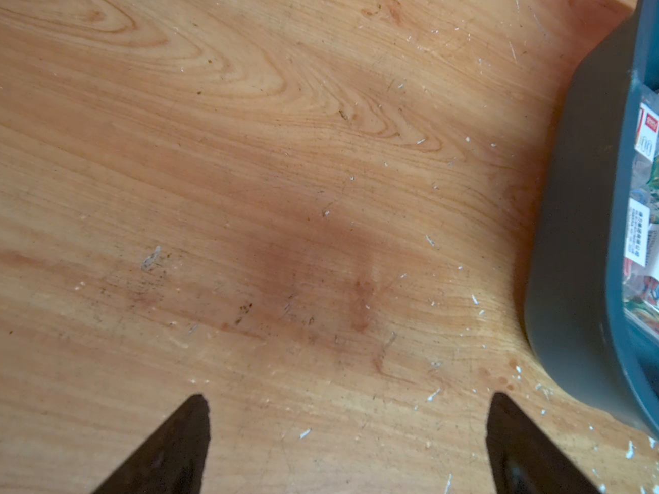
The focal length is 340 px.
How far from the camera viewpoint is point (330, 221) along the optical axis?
182mm

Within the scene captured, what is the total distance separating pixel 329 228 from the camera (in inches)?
7.14

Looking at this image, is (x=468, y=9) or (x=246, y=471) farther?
(x=468, y=9)

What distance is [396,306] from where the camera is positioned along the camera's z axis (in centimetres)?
18.0

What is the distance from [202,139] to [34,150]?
7.4 centimetres

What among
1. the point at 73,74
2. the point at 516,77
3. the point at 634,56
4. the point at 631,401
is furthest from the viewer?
the point at 516,77

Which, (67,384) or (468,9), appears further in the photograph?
(468,9)

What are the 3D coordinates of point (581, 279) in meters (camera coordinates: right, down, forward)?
(0.110, 0.013, 0.143)

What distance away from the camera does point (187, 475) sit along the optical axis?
0.091 metres

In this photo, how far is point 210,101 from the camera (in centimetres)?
18.2

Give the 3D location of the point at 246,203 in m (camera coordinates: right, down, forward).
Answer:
(-0.042, -0.022, 0.176)

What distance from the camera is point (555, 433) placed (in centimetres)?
18.2

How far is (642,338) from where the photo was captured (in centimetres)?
20.2

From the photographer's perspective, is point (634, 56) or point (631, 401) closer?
point (631, 401)

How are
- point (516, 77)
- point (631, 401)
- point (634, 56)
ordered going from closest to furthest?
point (631, 401) < point (634, 56) < point (516, 77)

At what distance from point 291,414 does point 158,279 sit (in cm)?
8.5

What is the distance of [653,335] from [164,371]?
266mm

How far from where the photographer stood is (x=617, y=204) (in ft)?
0.437

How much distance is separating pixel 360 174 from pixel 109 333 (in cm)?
14.0

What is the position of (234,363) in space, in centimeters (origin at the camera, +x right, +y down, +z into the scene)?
(-4.3, 4.9, 16.3)

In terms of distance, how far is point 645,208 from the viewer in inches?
7.38

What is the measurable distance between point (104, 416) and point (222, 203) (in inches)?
3.85

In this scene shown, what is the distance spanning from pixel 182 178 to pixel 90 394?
0.096m
